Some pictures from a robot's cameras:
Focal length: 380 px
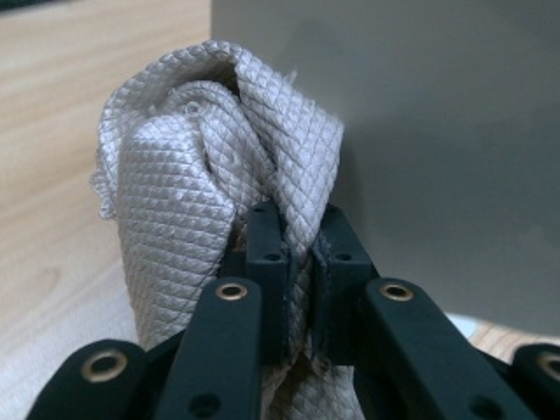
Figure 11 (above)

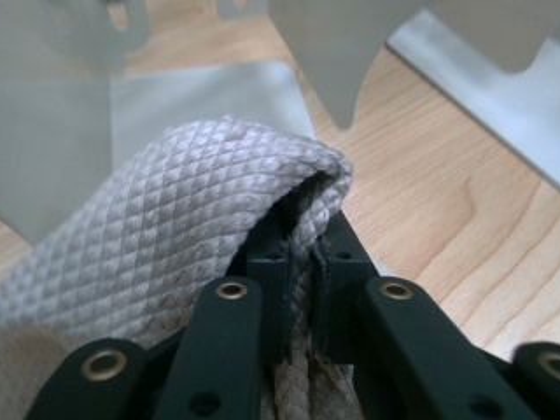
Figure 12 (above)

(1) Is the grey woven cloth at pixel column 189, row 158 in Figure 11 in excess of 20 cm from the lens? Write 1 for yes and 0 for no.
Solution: 0
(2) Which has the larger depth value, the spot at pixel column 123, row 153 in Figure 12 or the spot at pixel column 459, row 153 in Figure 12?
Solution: The spot at pixel column 459, row 153 in Figure 12.
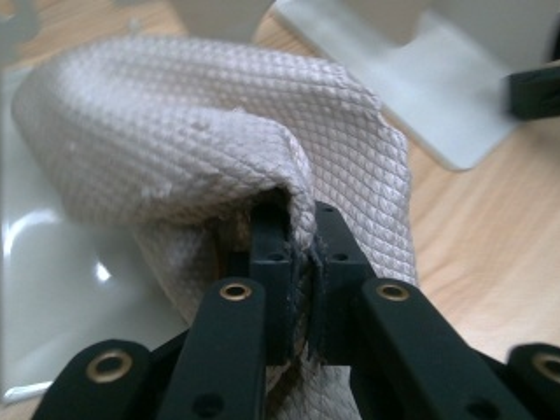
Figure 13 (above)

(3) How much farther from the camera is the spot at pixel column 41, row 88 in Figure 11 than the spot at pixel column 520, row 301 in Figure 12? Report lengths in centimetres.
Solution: 10.7 cm.
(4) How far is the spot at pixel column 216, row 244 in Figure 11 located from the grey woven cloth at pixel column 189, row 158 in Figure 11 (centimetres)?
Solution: Approx. 2.4 cm.
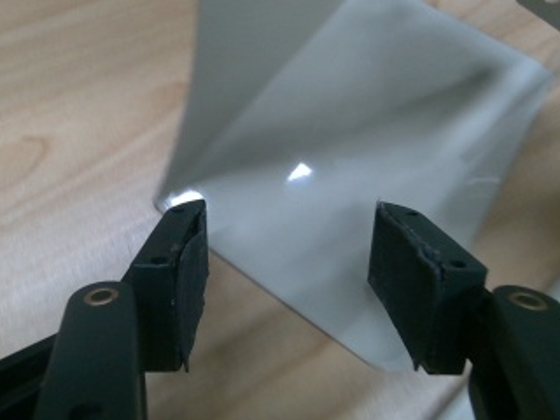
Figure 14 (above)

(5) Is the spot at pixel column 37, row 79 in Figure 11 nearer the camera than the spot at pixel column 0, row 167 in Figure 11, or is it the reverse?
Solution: The spot at pixel column 0, row 167 in Figure 11.
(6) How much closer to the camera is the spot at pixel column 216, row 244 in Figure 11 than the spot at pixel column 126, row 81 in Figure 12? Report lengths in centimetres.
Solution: 7.3 cm.
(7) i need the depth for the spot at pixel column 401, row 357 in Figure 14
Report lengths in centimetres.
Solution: Approx. 10.6 cm.
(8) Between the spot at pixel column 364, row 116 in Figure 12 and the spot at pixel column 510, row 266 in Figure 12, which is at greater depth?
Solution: The spot at pixel column 364, row 116 in Figure 12.
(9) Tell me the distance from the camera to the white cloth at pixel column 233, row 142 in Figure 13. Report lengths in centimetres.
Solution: Approx. 9.2 cm.
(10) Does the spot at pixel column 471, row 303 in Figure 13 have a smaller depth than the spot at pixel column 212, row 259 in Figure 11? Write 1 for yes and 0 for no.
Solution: 0
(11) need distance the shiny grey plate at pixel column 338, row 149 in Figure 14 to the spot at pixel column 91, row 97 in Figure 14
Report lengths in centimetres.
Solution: Approx. 8.5 cm.
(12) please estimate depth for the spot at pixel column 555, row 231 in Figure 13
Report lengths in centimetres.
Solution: Approx. 17.9 cm.
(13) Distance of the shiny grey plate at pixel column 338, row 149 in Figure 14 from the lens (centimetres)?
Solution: Approx. 12.9 cm.
